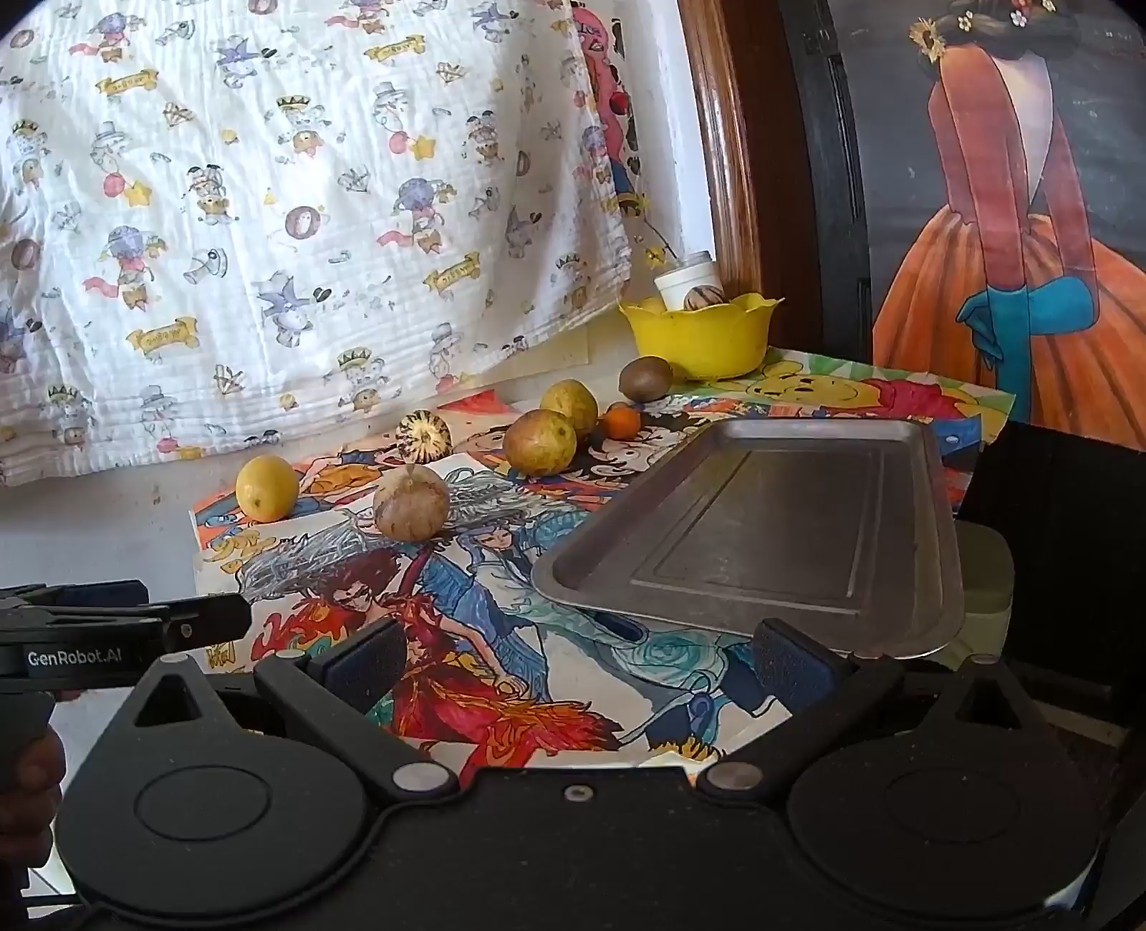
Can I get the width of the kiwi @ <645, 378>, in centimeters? 6.4
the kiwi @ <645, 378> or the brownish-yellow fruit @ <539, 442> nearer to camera brownish-yellow fruit
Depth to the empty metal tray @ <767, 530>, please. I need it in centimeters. 29.5
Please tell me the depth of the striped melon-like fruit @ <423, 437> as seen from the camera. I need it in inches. 17.7
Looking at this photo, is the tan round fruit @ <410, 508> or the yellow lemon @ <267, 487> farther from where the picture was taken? yellow lemon
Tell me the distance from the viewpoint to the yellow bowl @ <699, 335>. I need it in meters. 0.596
